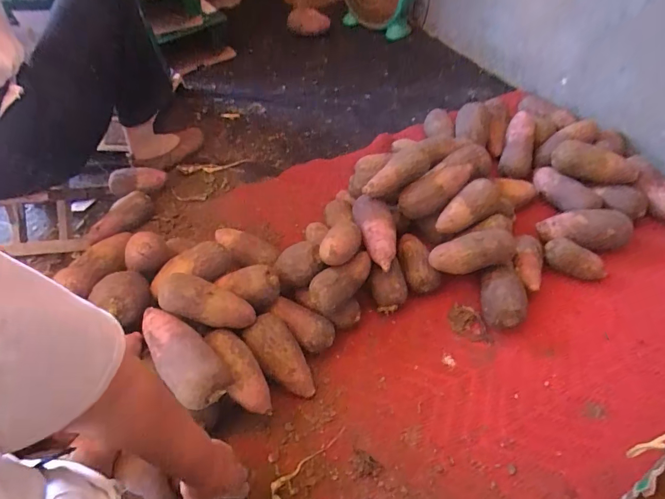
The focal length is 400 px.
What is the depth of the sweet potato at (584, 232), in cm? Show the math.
Edges: (536, 228), (634, 228)
Real span: about 19.5 cm
Apparent span = 634 - 536 = 98 px
Depth = focal length * real span / apparent span = 400 * 19.5 / 98 = 79.6 cm
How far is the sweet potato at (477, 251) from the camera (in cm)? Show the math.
Edges: (429, 263), (516, 241)
Real span: about 16.7 cm
Apparent span = sqrt((516 - 429)^2 + (263 - 241)^2) = 90 px
Depth = focal length * real span / apparent span = 400 * 16.7 / 90 = 74.2 cm
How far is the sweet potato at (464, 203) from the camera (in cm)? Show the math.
Edges: (435, 225), (499, 188)
Real span: about 14.7 cm
Apparent span = sqrt((499 - 435)^2 + (225 - 188)^2) = 74 px
Depth = focal length * real span / apparent span = 400 * 14.7 / 74 = 79.5 cm
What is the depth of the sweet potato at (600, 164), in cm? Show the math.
Edges: (552, 152), (638, 176)
Real span: about 18.5 cm
Apparent span = sqrt((638 - 552)^2 + (176 - 152)^2) = 89 px
Depth = focal length * real span / apparent span = 400 * 18.5 / 89 = 83.1 cm
